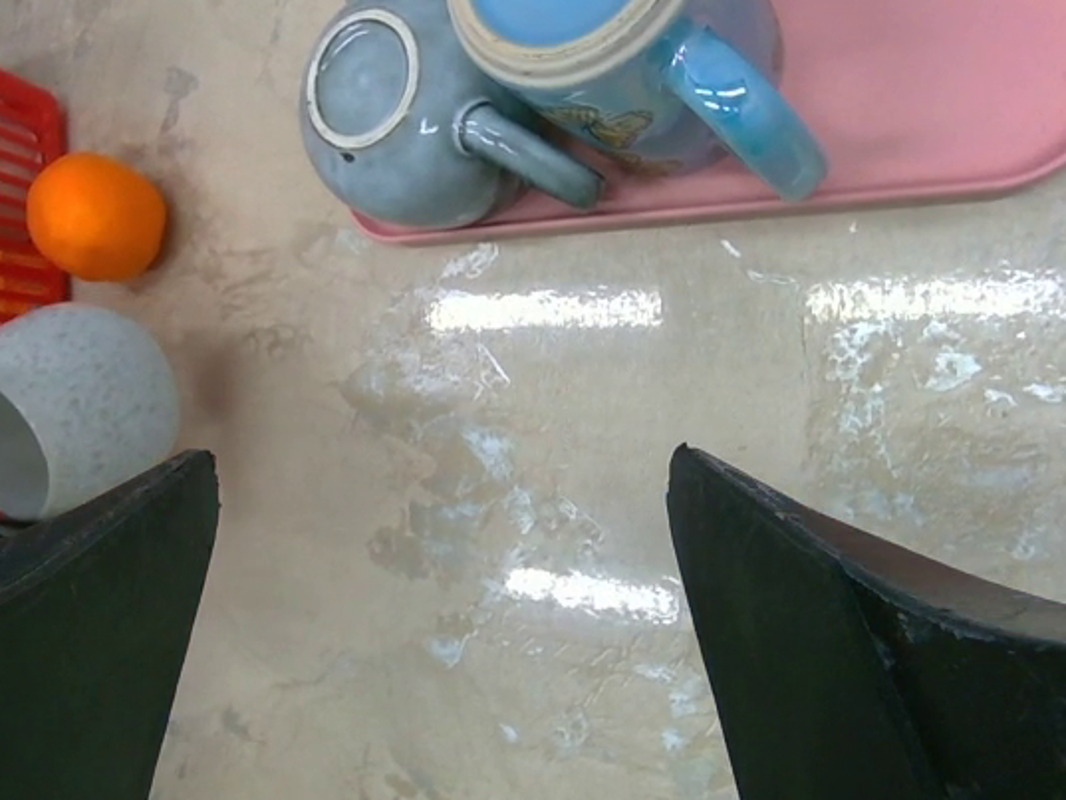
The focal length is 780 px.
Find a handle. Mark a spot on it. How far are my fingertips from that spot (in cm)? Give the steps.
Where the fingertips would meet: at (439, 467), depth ≈ 14.9 cm
Handle: at (491, 133), depth ≈ 28.0 cm
Ahead = object depth - fingertip depth = 28.0 - 14.9 = 13.1 cm
Right of the fingertips ≈ 1.7 cm
Down from the fingertips ≈ -10.4 cm
Total distance = √(ahead² + right² + down²) = √(13.1² + 1.7² + (-10.4)²) = 16.8 cm
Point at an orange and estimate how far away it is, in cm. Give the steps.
Position in the image: (98, 217)
Edges: (68, 272), (122, 164)
Span in the image = √((122 - 68)² + (272 - 164)²) = 121 px
True span ≈ 7.0 cm
Distance from the camera = focal length × true span / span in the image = 780 × 7.0 / 121 = 45.1 cm
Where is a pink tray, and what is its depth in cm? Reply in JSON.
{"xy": [922, 14], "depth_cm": 27.1}
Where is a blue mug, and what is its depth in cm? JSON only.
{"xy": [614, 2], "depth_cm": 21.2}
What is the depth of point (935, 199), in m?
0.269
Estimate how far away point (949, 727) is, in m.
0.066
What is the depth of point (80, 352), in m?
0.344
